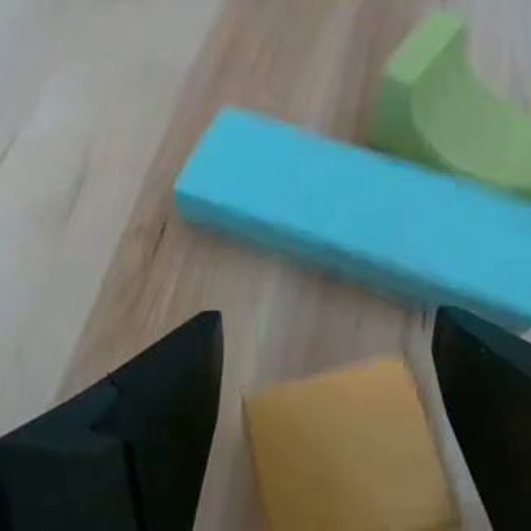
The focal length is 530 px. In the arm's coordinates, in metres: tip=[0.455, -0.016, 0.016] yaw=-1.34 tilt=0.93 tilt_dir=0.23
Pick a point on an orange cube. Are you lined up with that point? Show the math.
Orange cube: at (345, 439)
Where the gripper would land if it went straight down: (328, 353)
Gap right in the image ≈ -0.001 m
Gap up in the image ≈ -0.025 m
Image right, in the arm's axes = (cos(yaw), sin(yaw)) = (cos(-1.34), sin(-1.34)) = (0.229, -0.973)
Image up, in the arm's axes = (-sin(yaw), cos(yaw)) = (0.973, 0.229)
Move = gap right * image right + gap up * image up = -0.001 * (0.229, -0.973) + (-0.025) * (0.973, 0.229) = (-0.025, -0.005) m
Target = tip + move = (0.455, -0.016) + (-0.025, -0.005) = (0.430, -0.021) m
Distance to move = sqrt((-0.025)^2 + (-0.005)^2) = 0.025 m
Lined up (within 0.02 m)? 0.025 >= 0.02, so no
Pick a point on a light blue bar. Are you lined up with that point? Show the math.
Light blue bar: at (371, 224)
Where the gripper would land if it went straight down: (328, 353)
Gap right in the image ≈ 0.010 m
Gap up in the image ≈ 0.024 m
Image right, in the arm's axes = (cos(yaw), sin(yaw)) = (cos(-1.34), sin(-1.34)) = (0.229, -0.973)
Image up, in the arm's axes = (-sin(yaw), cos(yaw)) = (0.973, 0.229)
Move = gap right * image right + gap up * image up = 0.010 * (0.229, -0.973) + 0.024 * (0.973, 0.229) = (0.026, -0.004) m
Target = tip + move = (0.455, -0.016) + (0.026, -0.004) = (0.481, -0.020) m
Distance to move = sqrt(0.026^2 + (-0.004)^2) = 0.026 m
Lined up (within 0.02 m)? 0.026 >= 0.02, so no
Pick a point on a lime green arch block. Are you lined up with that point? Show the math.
Lime green arch block: at (509, 118)
Where the gripper would land if it went straight down: (328, 353)
Gap right in the image ≈ 0.054 m
Gap up in the image ≈ 0.066 m
Image right, in the arm's axes = (cos(yaw), sin(yaw)) = (cos(-1.34), sin(-1.34)) = (0.229, -0.973)
Image up, in the arm's axes = (-sin(yaw), cos(yaw)) = (0.973, 0.229)
Move = gap right * image right + gap up * image up = 0.054 * (0.229, -0.973) + 0.066 * (0.973, 0.229) = (0.077, -0.037) m
Target = tip + move = (0.455, -0.016) + (0.077, -0.037) = (0.532, -0.053) m
Distance to move = sqrt(0.077^2 + (-0.037)^2) = 0.085 m
Lined up (within 0.02 m)? 0.085 >= 0.02, so no
